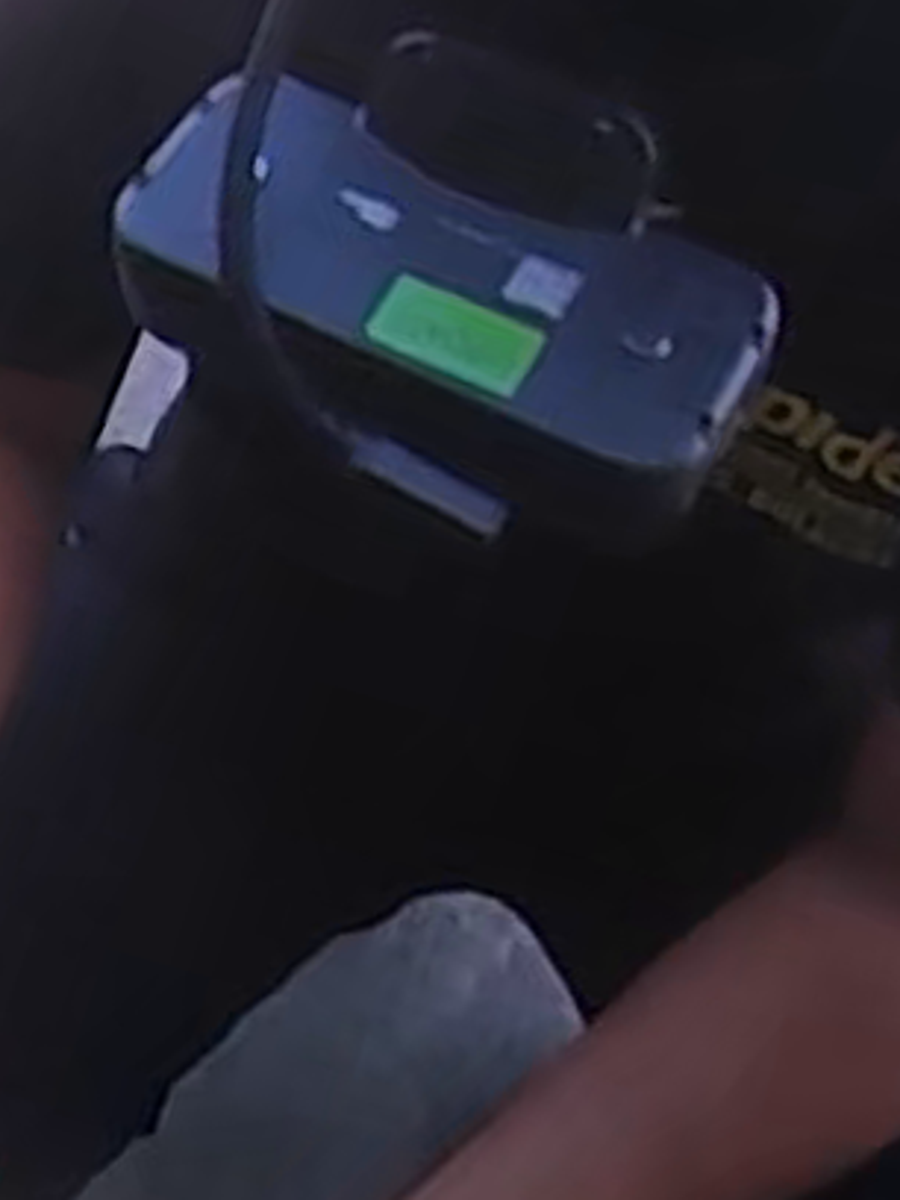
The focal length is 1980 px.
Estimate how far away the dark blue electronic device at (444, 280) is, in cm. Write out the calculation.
Edges: (128, 183), (730, 432)
True size ≈ 10.5 cm
Apparent size = √((730 - 128)² + (432 - 183)²) = 651 px
Depth = focal length × true size / apparent size = 1980 × 10.5 / 651 = 31.9 cm
